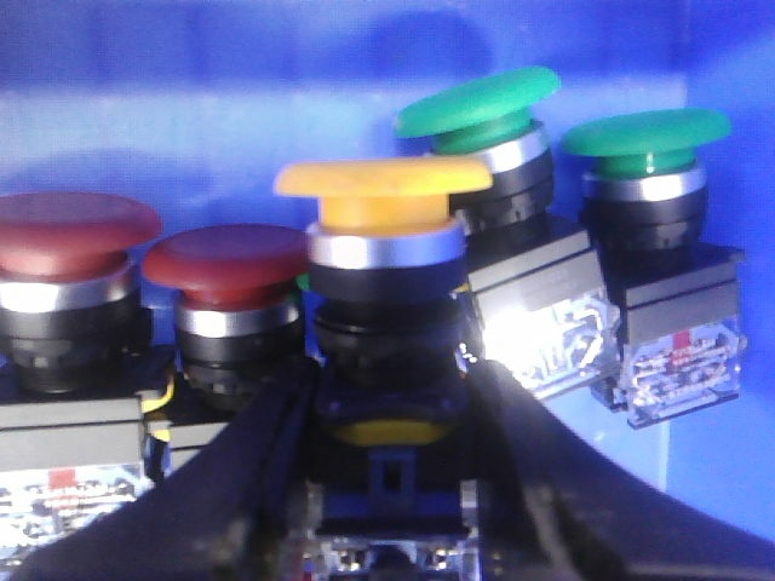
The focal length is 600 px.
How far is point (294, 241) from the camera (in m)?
0.129
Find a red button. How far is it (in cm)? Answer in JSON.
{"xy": [235, 266], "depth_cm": 11.7}
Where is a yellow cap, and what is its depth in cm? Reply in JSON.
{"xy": [396, 194], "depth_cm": 9.1}
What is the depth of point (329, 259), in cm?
9.8
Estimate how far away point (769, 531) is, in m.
0.166
